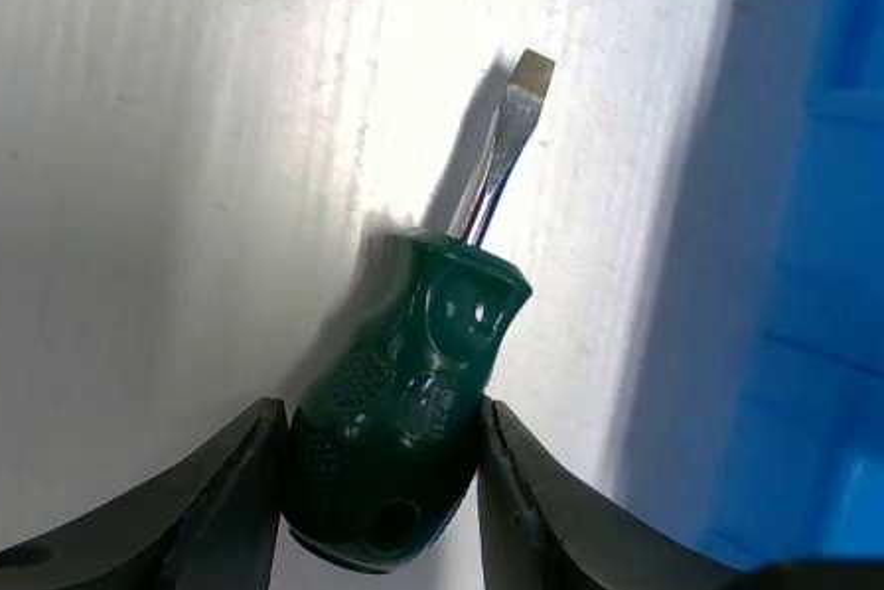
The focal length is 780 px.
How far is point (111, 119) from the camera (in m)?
0.14
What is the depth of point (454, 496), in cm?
13.8
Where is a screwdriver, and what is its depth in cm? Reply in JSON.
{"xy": [383, 429], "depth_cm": 13.0}
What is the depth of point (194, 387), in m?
0.15
